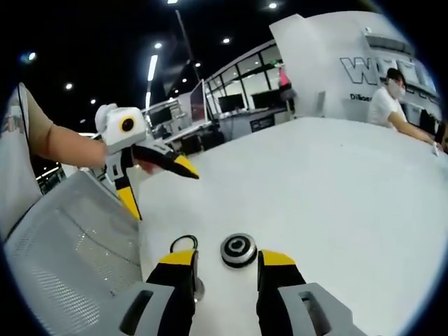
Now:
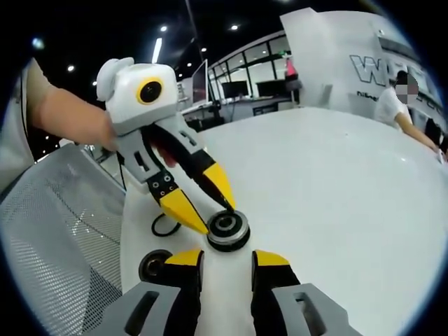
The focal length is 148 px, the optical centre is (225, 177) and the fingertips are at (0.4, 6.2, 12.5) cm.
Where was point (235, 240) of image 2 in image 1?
[245, 259]
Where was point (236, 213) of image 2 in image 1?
[245, 236]
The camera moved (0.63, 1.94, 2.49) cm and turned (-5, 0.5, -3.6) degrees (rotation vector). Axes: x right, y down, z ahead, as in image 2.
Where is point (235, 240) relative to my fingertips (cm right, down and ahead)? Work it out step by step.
Same point in image 1: (245, 259)
Lens distortion: too large to triangulate
Estimated depth ≈ 12.2 cm
Right of the camera ≈ 0.8 cm
Down from the camera ≈ 5.6 cm
From the fingertips = (right, down, depth) - fingertips = (0.8, 5.6, 12.2) - (0.4, 6.2, 12.5) = (0.4, -0.6, -0.3) cm
Between the fingers? yes
